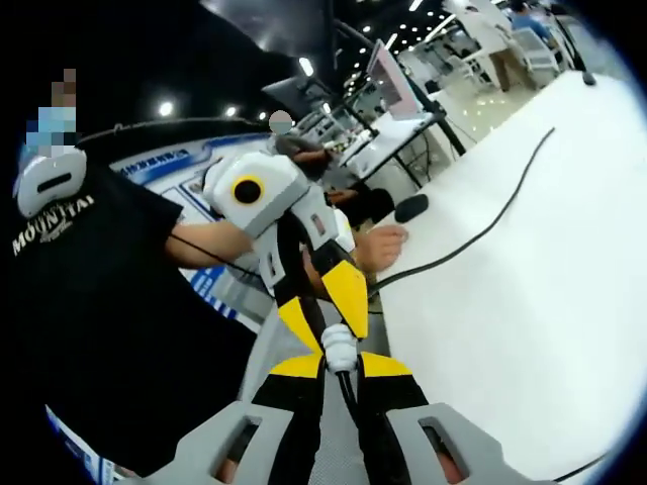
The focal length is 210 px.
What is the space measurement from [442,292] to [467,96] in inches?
188.03

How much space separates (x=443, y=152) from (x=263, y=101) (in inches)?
125.99

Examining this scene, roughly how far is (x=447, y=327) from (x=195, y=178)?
2.453m

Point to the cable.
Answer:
(350, 392)

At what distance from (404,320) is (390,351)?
53 mm

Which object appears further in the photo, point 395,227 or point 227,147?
point 227,147

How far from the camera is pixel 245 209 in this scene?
6.49 inches

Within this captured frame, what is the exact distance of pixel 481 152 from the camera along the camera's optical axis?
416mm

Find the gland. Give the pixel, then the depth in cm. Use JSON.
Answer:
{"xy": [339, 346], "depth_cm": 11.3}

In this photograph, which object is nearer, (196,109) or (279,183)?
(279,183)

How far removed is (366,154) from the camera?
690 millimetres

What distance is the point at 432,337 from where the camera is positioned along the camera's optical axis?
0.251 m

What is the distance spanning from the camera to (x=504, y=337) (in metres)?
0.170

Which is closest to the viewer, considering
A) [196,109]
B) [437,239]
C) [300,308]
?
[300,308]

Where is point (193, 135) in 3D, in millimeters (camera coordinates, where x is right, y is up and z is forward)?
(-1847, 1526, 2073)

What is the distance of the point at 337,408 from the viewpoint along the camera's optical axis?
235 mm

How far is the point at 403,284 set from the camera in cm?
36.6

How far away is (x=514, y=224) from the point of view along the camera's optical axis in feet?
0.802

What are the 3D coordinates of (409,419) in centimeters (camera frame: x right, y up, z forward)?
(2.4, -5.2, 4.7)
